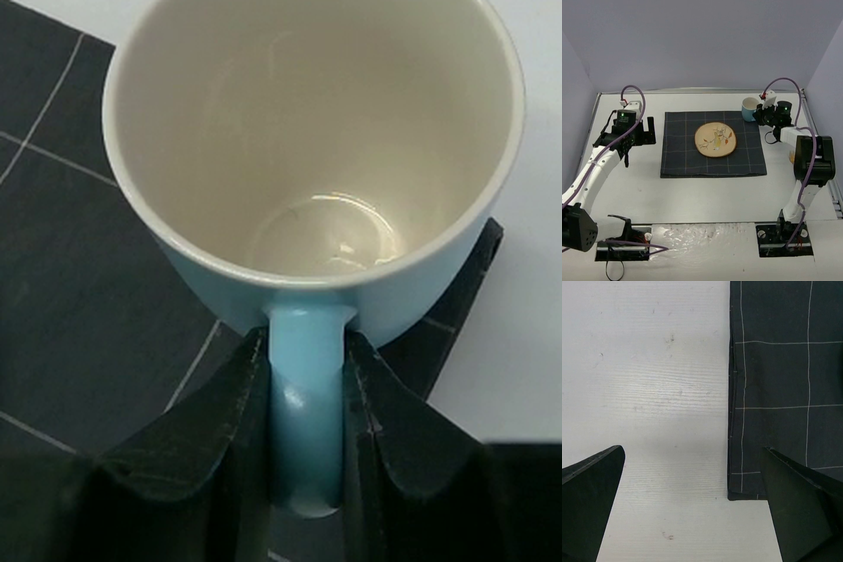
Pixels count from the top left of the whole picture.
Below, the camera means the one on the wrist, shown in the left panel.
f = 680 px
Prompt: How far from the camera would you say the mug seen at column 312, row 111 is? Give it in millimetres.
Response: 179mm

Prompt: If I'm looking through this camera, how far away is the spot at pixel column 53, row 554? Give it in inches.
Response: 1.3in

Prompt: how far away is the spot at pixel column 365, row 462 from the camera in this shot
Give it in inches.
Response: 3.1in

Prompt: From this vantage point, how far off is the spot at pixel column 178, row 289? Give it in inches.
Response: 9.5in

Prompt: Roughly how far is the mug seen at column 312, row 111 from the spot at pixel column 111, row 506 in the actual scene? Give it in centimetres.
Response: 15.0cm

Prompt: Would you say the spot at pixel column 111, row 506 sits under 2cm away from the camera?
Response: no

